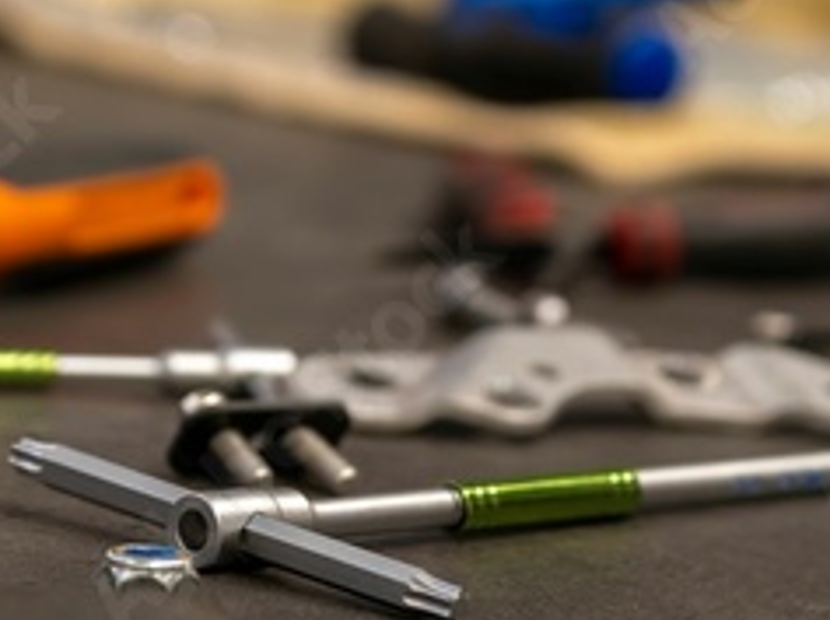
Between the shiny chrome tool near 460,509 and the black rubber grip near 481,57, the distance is 484 mm.
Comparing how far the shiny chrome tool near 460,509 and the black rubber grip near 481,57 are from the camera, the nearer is the shiny chrome tool.
